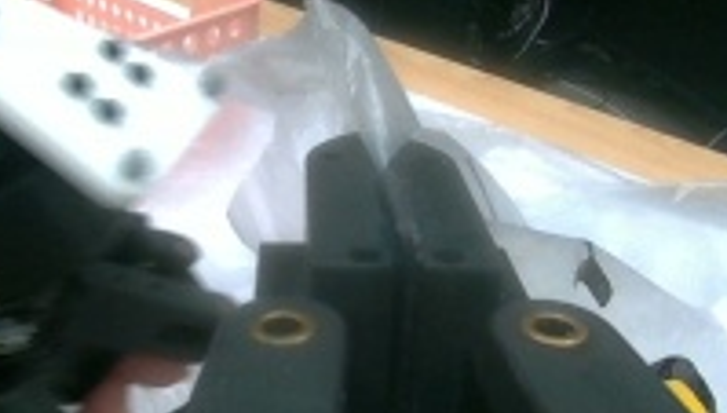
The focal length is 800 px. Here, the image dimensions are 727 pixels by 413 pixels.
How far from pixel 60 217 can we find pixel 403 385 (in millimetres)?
95

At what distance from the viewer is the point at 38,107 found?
137 millimetres

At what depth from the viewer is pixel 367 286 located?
0.264ft

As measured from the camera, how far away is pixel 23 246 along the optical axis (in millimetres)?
150

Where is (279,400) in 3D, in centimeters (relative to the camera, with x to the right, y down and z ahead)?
(-0.7, 1.5, 6.2)

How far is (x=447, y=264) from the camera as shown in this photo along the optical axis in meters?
0.080

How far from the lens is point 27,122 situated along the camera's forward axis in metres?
0.135

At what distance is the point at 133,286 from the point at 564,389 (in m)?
0.141

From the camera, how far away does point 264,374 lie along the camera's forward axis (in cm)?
6.5

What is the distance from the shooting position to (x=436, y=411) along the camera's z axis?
0.083 meters

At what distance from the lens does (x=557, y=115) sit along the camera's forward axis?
521 millimetres

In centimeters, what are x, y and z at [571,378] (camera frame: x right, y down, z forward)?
(1.7, 1.4, 6.6)

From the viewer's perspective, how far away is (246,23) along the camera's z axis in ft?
1.361

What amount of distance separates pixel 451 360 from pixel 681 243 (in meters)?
0.261

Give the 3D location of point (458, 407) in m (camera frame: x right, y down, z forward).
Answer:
(0.010, 0.020, 0.083)
